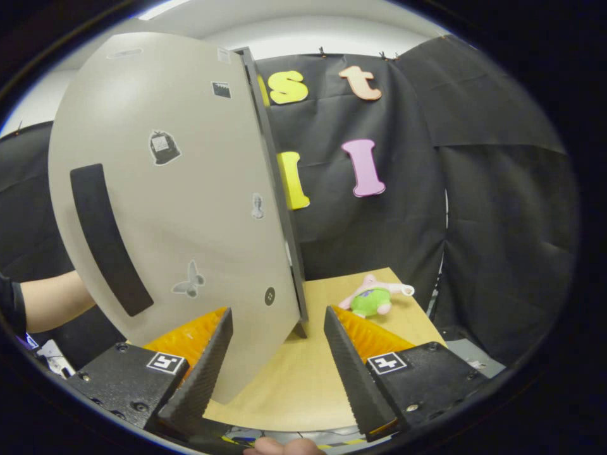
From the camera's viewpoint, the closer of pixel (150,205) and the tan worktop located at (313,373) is pixel (150,205).
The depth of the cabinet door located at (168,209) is 16.0cm.
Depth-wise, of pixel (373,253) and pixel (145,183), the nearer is pixel (145,183).
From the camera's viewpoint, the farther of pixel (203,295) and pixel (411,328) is pixel (411,328).
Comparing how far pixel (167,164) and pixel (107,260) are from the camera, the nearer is pixel (107,260).
